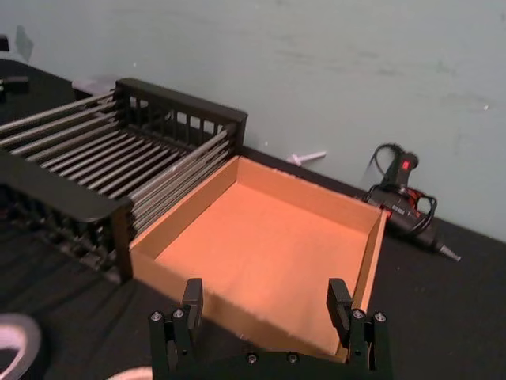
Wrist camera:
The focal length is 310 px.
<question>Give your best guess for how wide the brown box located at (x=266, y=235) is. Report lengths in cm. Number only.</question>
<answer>20.0</answer>
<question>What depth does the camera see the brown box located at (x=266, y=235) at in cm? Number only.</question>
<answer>35.7</answer>
